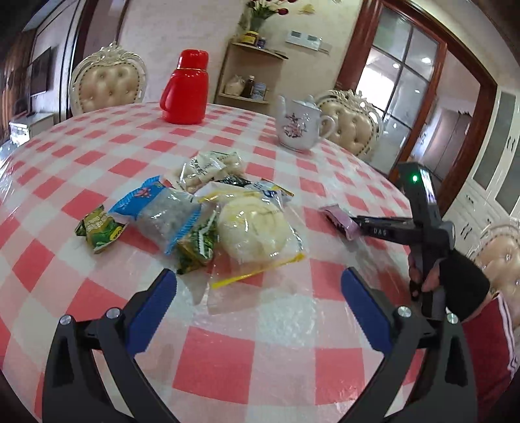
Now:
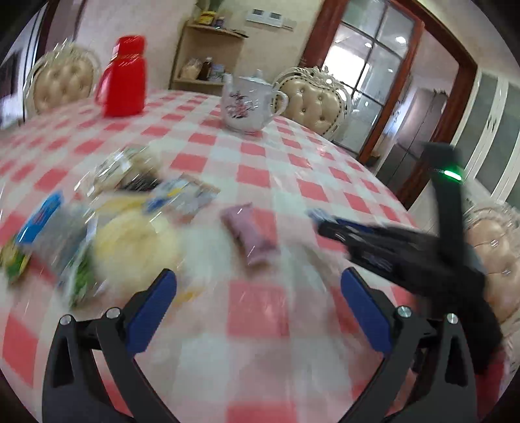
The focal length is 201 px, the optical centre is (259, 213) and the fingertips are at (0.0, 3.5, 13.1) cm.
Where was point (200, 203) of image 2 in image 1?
[283, 202]
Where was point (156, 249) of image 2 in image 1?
[277, 223]
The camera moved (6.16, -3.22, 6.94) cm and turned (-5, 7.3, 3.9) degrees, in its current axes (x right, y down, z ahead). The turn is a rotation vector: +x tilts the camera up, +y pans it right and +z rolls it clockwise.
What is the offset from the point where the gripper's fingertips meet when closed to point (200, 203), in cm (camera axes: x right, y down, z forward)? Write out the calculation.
Same point in image 1: (283, 202)
Lens distortion: small
With the camera's turn undone = (283, 202) rotated by (5, -7.3, -3.9) degrees = (256, 184)
Parallax in x = 256 - 200 = 56 px
Pixels from centre = 256 - 259 = -3 px
Depth = (focal length · move right - pixels from centre · move ahead) / parallax = (201 · 6.16 - (-3) · 6.94) / 56 = (1238.16 - (-20.82)) / 56 = 1258.98 / 56 = 22.5 cm
Right of the camera ≈ -6.8 cm
Down from the camera ≈ -1.2 cm
Offset = (right, down, depth) - fingertips = (-6.8, -1.2, 22.5) - (0.0, 3.5, 13.1) = (-6.8, -4.7, 9.4) cm
Between the fingers? no
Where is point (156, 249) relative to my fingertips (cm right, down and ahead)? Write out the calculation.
Same point in image 1: (277, 223)
Lens distortion: too large to triangulate
Estimated depth ≈ 12.1 cm
Right of the camera ≈ -6.9 cm
Down from the camera ≈ 2.4 cm
Offset = (right, down, depth) - fingertips = (-6.9, 2.4, 12.1) - (0.0, 3.5, 13.1) = (-6.9, -1.1, -1.0) cm
Between the fingers? no
